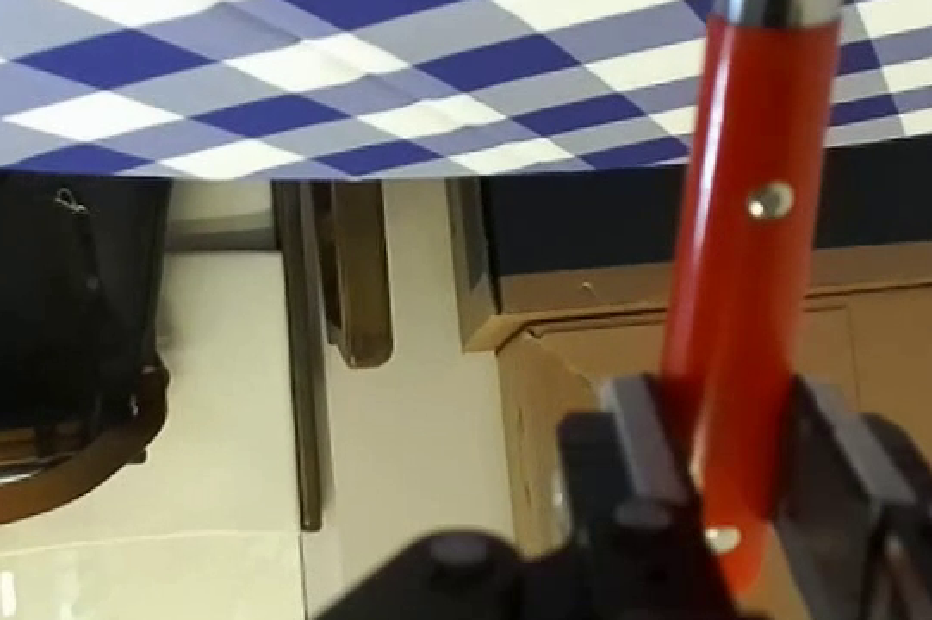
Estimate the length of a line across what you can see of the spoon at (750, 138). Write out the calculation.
Physical size ≈ 1.4 cm
Endpoints: (695, 131), (822, 149)
Size in the image = √((822 - 695)² + (149 - 131)²) = 128 px
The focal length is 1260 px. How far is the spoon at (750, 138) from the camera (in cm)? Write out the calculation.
Depth = focal length · physical size / size in the image = 1260 · 1.4 / 128 = 13.8 cm
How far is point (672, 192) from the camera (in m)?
1.06
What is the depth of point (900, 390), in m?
1.09
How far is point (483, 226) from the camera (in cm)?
105.9
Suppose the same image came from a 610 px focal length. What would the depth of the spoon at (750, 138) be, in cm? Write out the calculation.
Depth = focal length · physical size / size in the image = 610 · 1.4 / 128 = 6.7 cm
